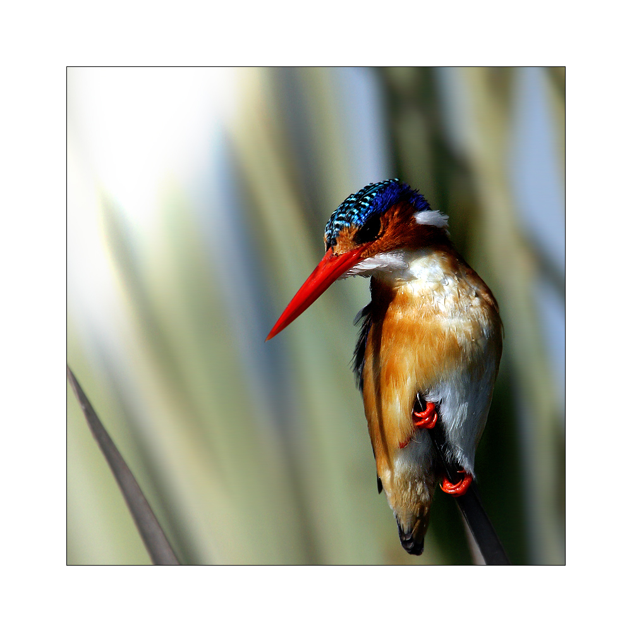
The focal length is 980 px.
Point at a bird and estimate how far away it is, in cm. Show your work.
Location: (413, 342)
Edges: (385, 181), (423, 550)
Size in the image = √((423 - 385)² + (550 - 181)²) = 371 px
Real size ≈ 9.6 cm
Distance from the camera = focal length · real size / size in the image = 980 · 9.6 / 371 = 25.4 cm
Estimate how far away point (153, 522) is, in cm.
27.4
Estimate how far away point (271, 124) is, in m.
0.27
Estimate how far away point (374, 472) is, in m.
0.27
